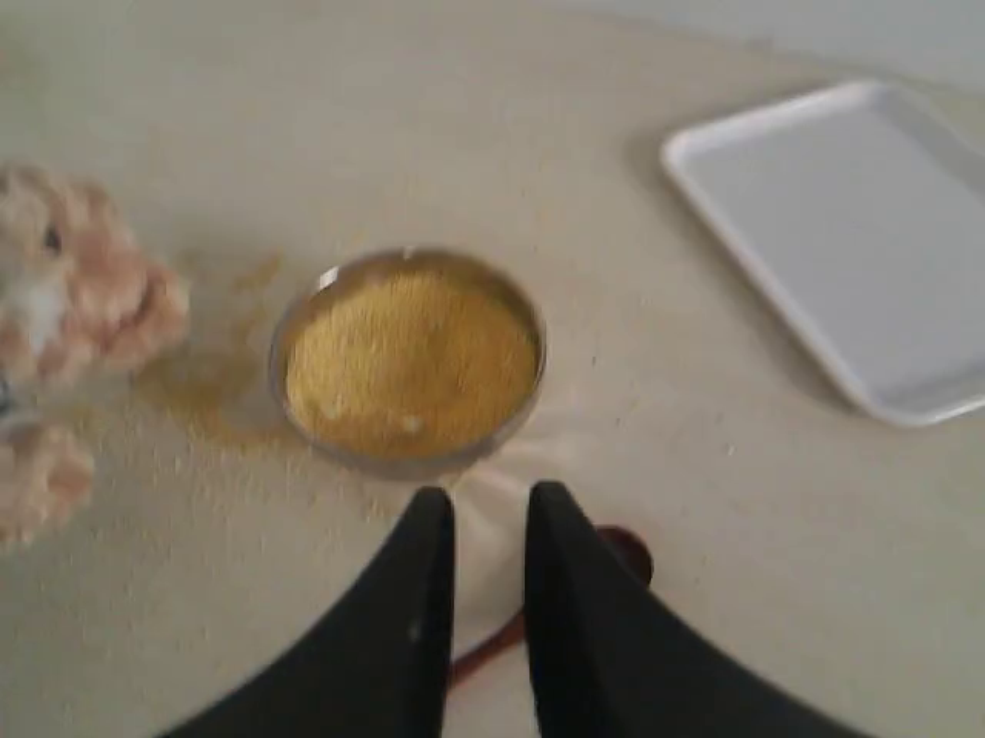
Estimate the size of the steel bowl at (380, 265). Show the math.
Real span ≈ 14.5 cm
Opposite edges: (276, 328), (538, 394)
Span in pixels = √((538 - 276)² + (394 - 328)²) = 270 px
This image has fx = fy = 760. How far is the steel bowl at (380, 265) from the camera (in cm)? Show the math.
Distance from the camera = focal length · real span / span in pixels = 760 · 14.5 / 270 = 40.8 cm
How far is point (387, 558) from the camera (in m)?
0.092
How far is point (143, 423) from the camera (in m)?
0.434
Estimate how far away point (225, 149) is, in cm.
59.5
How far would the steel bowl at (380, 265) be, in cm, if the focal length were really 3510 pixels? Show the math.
Distance from the camera = focal length · real span / span in pixels = 3510 · 14.5 / 270 = 188.5 cm
